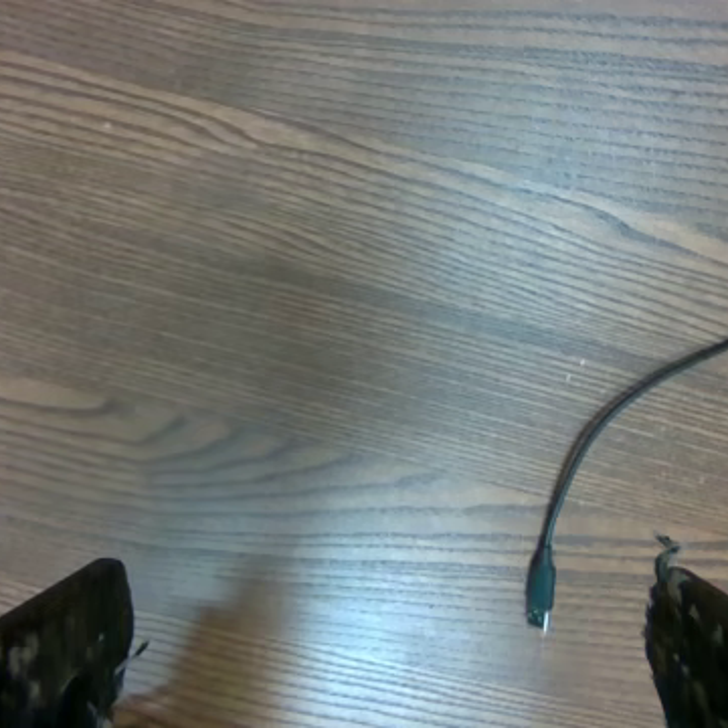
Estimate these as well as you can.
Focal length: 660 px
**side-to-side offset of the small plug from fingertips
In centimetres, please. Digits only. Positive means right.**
+8.4

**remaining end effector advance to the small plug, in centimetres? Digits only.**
21.3

